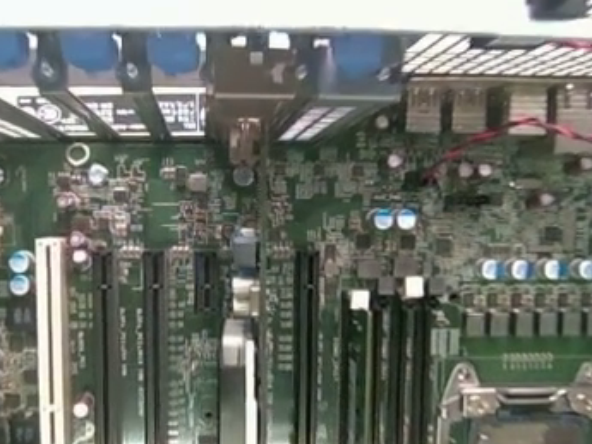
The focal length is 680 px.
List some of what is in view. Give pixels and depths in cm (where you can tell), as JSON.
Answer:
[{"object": "motherboard", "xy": [371, 223], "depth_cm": 27.8}, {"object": "gpu", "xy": [237, 441]}]

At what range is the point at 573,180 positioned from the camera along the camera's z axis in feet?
0.966

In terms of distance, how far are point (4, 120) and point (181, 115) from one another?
5.6 cm

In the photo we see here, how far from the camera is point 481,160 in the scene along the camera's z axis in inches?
11.28

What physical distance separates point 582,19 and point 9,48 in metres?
0.118

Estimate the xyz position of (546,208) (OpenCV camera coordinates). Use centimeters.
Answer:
(10.3, -0.5, 29.1)

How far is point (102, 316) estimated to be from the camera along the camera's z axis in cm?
26.1

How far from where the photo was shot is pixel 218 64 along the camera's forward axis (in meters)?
0.160

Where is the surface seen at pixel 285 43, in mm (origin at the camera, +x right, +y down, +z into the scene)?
(-3, -41, 162)

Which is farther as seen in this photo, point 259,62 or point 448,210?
point 448,210

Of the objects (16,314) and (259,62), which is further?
(16,314)

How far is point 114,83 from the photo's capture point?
16.4cm

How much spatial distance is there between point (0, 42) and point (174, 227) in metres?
0.134

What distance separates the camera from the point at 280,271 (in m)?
0.278

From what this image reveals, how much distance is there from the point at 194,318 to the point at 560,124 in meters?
0.158

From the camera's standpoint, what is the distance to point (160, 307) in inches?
10.66

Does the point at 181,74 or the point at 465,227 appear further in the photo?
the point at 465,227

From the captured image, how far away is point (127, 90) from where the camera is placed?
164 mm
